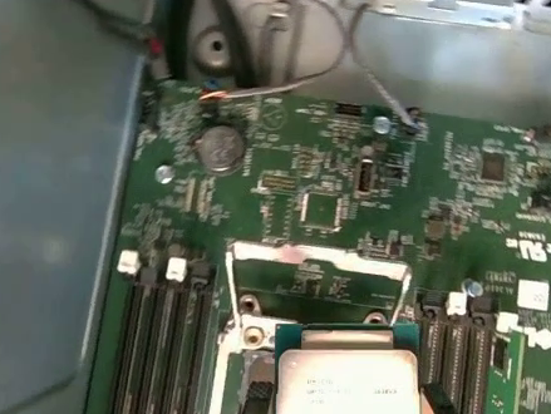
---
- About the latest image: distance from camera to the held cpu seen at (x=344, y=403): 147 millimeters
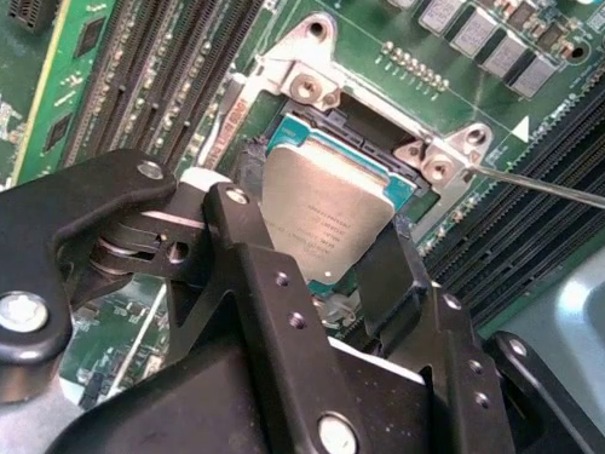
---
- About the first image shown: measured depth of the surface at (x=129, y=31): 187 millimeters
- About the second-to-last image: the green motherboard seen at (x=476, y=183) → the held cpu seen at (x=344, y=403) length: 119 millimeters
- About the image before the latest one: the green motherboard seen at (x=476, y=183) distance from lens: 216 millimeters
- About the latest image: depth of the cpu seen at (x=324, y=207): 145 millimeters
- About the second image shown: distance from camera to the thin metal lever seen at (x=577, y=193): 108 millimeters
